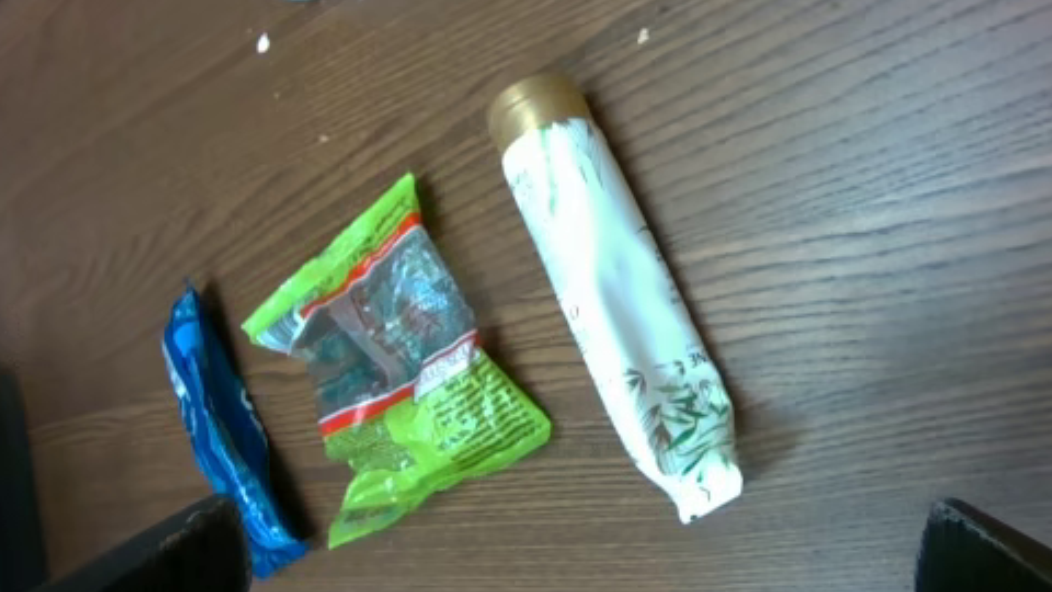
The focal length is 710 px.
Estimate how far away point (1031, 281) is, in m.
0.269
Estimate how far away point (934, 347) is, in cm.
28.5
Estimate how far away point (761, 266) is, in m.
0.317
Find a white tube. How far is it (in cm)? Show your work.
Location: (656, 376)
Edges: (515, 87), (717, 505)
Size in pixels = sqrt((717 - 515)**2 + (505 - 87)**2) = 464 px
Physical size ~ 19.9 cm
Depth = focal length * physical size / size in pixels = 710 * 19.9 / 464 = 30.5 cm
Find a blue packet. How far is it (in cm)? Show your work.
Location: (222, 428)
Edges: (171, 311), (281, 565)
Size in pixels = sqrt((281 - 171)**2 + (565 - 311)**2) = 277 px
Physical size ~ 18.2 cm
Depth = focal length * physical size / size in pixels = 710 * 18.2 / 277 = 46.6 cm
